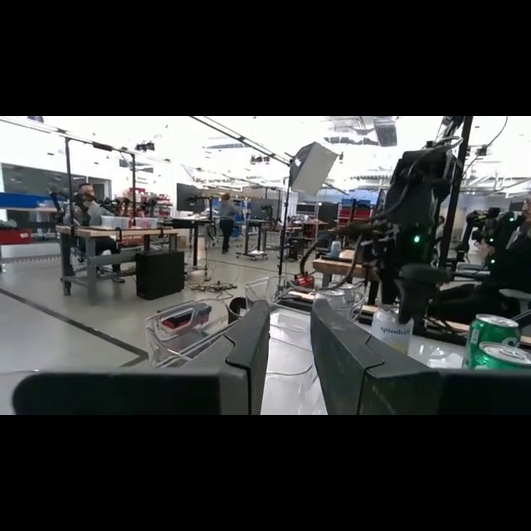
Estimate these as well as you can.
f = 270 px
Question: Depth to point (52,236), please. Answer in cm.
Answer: 415

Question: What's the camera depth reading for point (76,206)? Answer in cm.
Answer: 328

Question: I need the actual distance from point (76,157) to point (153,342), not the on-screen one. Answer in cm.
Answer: 514

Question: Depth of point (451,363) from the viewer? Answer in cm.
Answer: 54

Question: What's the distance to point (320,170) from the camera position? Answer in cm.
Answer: 241

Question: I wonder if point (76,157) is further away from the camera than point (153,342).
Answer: Yes.

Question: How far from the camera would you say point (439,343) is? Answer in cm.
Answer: 63

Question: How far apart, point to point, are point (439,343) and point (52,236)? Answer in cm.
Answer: 520

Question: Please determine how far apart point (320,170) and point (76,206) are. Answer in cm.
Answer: 296

